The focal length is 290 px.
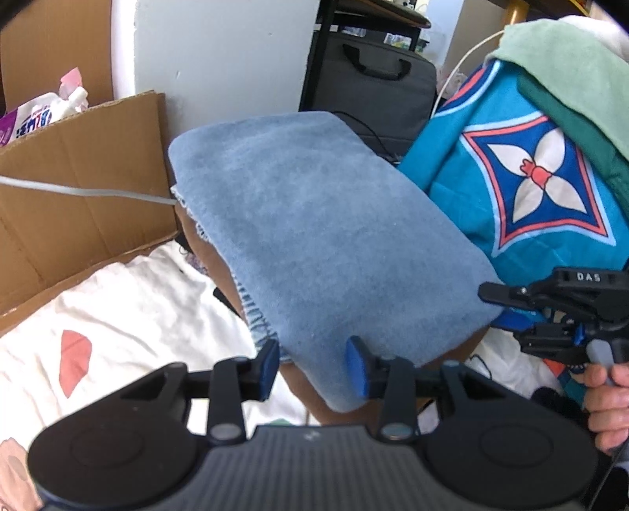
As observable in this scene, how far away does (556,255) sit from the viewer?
0.26 metres

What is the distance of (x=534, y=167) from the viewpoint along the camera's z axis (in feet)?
0.79

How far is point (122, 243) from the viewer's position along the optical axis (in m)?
0.35

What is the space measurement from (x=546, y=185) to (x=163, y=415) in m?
0.38

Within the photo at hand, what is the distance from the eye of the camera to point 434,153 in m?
0.32

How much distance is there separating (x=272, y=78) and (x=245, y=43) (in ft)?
0.22

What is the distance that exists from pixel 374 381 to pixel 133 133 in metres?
0.34

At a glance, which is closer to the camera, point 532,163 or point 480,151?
point 532,163

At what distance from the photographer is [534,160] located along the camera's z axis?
0.775 ft

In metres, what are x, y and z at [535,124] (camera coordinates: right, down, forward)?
(0.242, -0.167, 0.216)

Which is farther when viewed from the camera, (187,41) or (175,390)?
(187,41)

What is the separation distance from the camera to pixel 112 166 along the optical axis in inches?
10.60

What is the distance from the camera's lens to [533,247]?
283 mm

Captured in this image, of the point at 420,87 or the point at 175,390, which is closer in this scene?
the point at 175,390

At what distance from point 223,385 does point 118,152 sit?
32.1cm

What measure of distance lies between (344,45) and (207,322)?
0.60 metres

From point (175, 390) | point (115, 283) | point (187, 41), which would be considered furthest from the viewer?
point (115, 283)

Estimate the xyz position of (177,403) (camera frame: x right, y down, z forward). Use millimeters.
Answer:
(-39, 37, 74)

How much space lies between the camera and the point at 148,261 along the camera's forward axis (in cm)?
33.8

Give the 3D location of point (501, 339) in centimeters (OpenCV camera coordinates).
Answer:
(27.9, 9.1, 36.2)

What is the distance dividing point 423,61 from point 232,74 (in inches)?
18.85

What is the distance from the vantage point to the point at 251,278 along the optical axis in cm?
16.7

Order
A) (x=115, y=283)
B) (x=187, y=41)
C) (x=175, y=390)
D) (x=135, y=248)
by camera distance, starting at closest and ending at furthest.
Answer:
(x=175, y=390) < (x=187, y=41) < (x=115, y=283) < (x=135, y=248)
